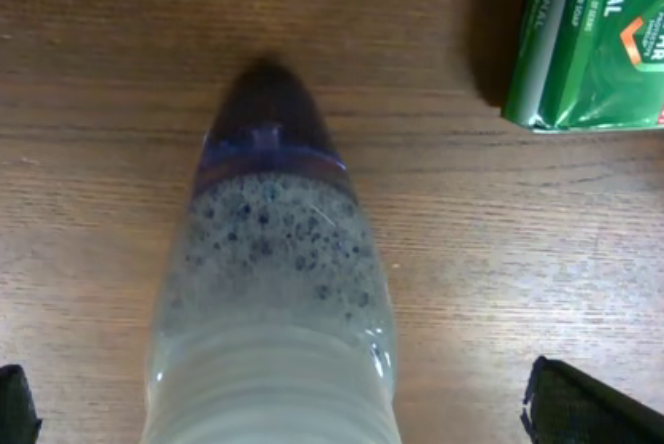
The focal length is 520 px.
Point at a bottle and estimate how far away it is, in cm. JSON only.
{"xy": [270, 392], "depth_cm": 7.3}
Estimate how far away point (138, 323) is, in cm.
21.3
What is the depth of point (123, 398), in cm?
22.9
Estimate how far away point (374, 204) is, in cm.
19.5
